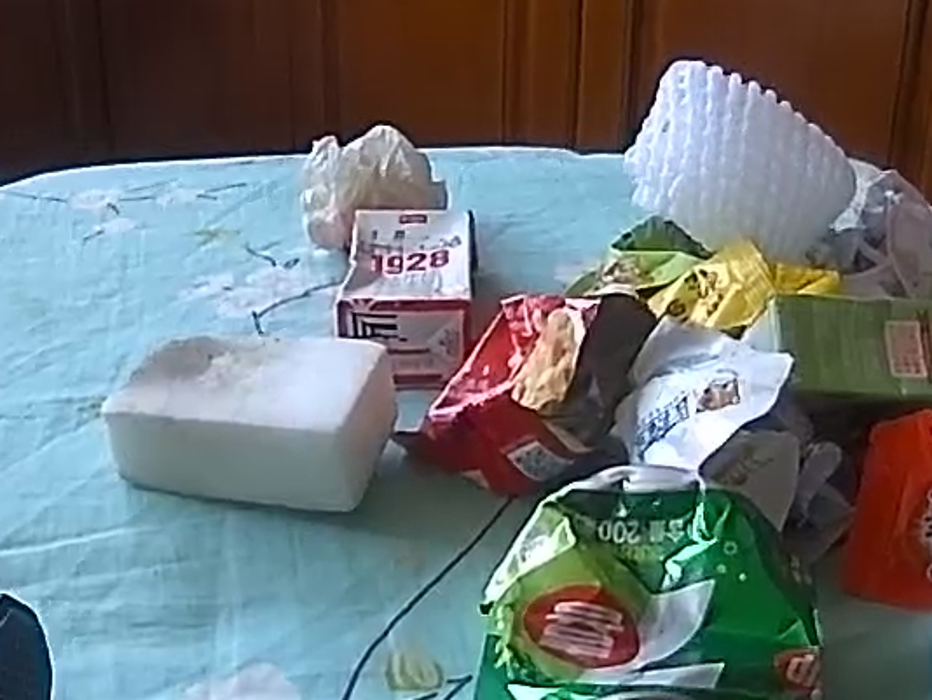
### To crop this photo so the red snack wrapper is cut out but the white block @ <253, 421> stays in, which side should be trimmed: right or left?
right

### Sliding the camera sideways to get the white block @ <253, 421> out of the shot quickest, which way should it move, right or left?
right

